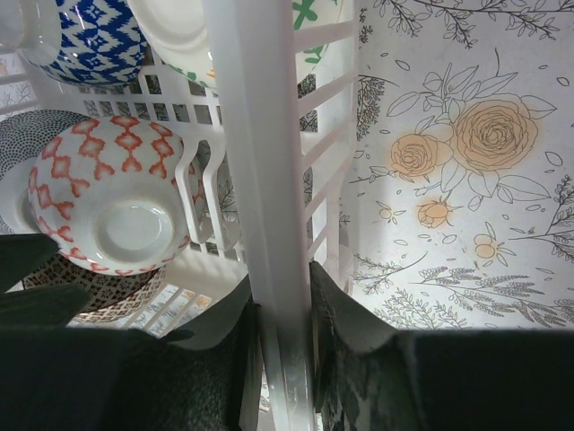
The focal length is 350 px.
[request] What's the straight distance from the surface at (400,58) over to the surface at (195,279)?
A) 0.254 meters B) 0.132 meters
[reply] A)
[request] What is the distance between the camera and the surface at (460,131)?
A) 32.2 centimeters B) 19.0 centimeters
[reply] B)
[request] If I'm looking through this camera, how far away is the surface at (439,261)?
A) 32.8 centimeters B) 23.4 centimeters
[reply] B)
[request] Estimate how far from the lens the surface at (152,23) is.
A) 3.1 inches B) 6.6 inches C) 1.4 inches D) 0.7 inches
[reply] B)
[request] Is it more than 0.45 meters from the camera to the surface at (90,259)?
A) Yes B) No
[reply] B)
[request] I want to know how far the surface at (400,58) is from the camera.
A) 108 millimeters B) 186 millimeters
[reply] B)
